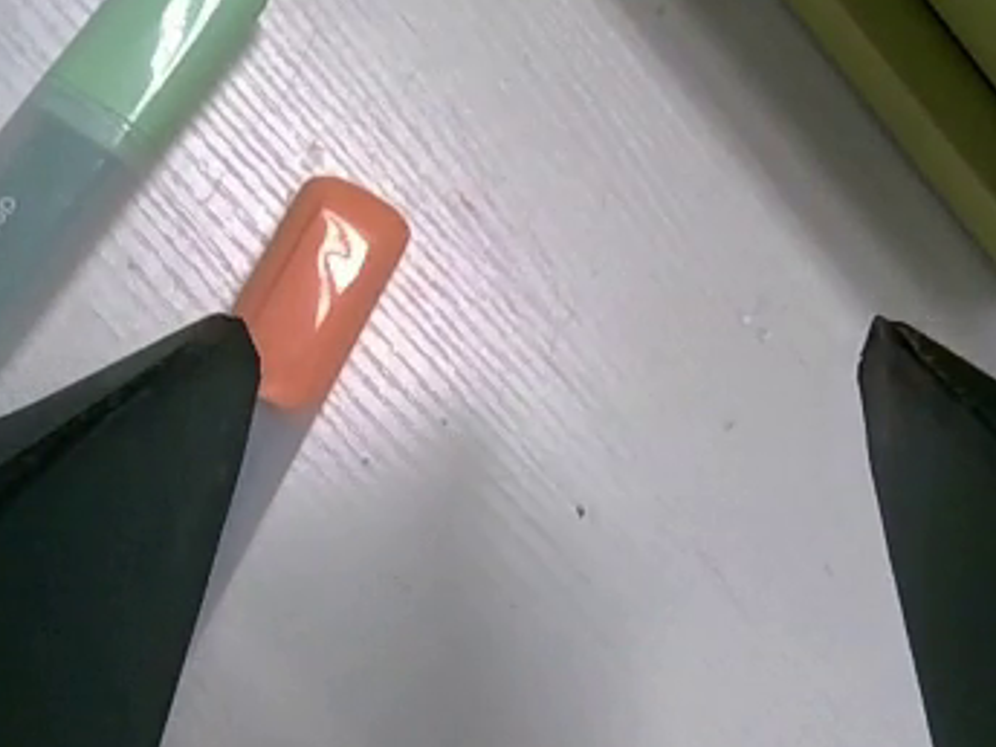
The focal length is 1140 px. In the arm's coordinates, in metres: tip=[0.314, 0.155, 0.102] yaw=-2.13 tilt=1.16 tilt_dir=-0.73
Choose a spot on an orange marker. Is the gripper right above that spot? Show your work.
Orange marker: at (317, 285)
Going straight down, the gripper lands at: (410, 400)
Error right in the image ~ -0.022 m
Error up in the image ~ 0.019 m
Image right, in the arm's axes = (cos(yaw), sin(yaw)) = (cos(-2.13), sin(-2.13)) = (-0.531, -0.848)
Image up, in the arm's axes = (-sin(yaw), cos(yaw)) = (0.848, -0.531)
Move = error right * image right + error up * image up = -0.022 * (-0.531, -0.848) + 0.019 * (0.848, -0.531) = (0.028, 0.009) m
Target = tip + move = (0.314, 0.155) + (0.028, 0.009) = (0.342, 0.164) m
Length of the move = sqrt(0.028**2 + 0.009**2) = 0.029 m
Lined up (within 0.02 m)? 0.029 >= 0.02, so no
